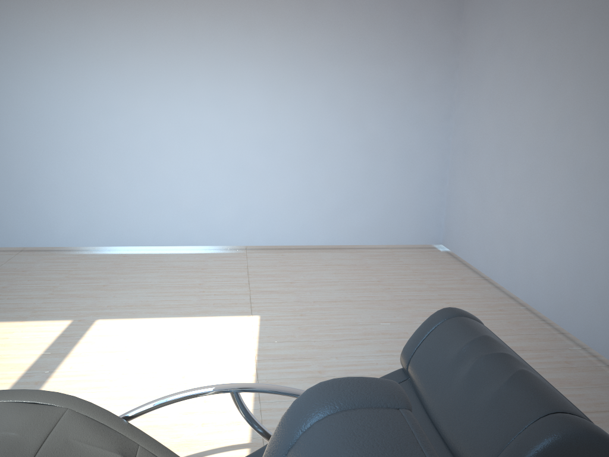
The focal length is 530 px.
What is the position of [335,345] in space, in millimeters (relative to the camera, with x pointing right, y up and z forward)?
(213, -811, 3659)

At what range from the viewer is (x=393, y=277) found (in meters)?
5.13

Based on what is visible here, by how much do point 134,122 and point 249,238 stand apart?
5.65 ft

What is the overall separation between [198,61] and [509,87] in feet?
9.96

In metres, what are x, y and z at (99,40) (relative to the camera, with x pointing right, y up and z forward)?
(-2.04, 1.87, 5.25)

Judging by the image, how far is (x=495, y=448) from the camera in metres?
1.27

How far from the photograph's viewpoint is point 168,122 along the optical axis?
5.52 m

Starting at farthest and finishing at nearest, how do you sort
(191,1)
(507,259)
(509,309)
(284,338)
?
(191,1), (507,259), (509,309), (284,338)

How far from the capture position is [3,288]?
4537 mm

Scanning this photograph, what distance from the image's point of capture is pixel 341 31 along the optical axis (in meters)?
5.53

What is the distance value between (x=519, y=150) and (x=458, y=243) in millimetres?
1502

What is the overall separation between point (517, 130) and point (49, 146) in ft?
14.9

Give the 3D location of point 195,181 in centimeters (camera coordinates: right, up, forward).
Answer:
(-117, 51, 570)

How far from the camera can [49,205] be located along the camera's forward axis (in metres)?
5.56

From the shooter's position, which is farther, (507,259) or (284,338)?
(507,259)

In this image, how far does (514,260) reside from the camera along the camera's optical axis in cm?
465

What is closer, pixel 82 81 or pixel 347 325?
pixel 347 325

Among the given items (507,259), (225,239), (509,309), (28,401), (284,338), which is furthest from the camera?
(225,239)

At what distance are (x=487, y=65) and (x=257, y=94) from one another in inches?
91.7

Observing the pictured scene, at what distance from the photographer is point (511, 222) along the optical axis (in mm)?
4695

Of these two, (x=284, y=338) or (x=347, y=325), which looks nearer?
(x=284, y=338)

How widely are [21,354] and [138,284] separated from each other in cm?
140

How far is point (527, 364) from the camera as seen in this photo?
1.51 meters
